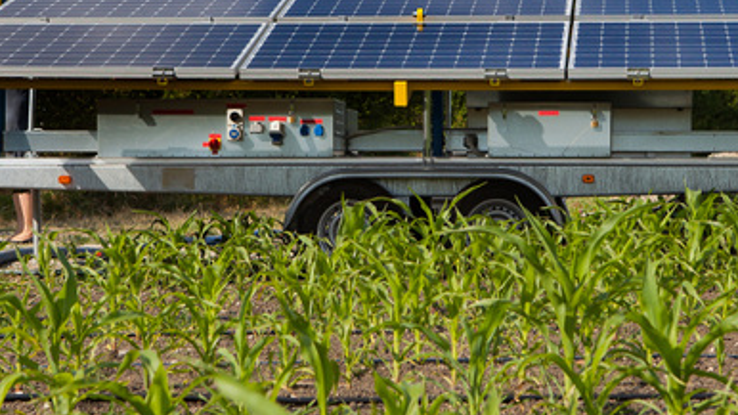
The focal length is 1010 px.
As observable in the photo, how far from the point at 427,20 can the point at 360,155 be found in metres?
1.24

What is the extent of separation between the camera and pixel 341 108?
7.90 meters

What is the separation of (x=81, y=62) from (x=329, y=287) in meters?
3.77

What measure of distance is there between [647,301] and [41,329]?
227 centimetres

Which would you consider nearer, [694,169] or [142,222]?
[694,169]

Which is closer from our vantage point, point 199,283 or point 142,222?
point 199,283

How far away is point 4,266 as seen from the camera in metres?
8.61

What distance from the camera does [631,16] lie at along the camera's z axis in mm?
8010

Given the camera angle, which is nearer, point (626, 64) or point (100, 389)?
point (100, 389)

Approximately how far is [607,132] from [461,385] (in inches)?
149

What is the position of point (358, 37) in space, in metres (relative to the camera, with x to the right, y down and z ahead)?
(-0.08, -1.34, 7.94)

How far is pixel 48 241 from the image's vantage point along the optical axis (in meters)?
5.94

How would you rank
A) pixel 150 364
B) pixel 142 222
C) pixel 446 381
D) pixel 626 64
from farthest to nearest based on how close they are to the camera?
pixel 142 222
pixel 626 64
pixel 446 381
pixel 150 364

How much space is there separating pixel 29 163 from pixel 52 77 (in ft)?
2.20

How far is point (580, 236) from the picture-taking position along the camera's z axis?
5.22 meters

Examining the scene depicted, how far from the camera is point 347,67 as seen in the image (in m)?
7.44

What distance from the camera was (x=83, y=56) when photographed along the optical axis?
7.81 metres

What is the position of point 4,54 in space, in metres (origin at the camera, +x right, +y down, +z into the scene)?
(-2.73, -1.16, 7.85)

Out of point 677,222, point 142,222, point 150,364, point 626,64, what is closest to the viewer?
point 150,364

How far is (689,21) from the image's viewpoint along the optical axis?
782cm

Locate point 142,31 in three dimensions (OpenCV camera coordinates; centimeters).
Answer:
(-182, -143, 833)

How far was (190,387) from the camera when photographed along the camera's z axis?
130 inches

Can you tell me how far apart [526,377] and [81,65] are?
484 cm
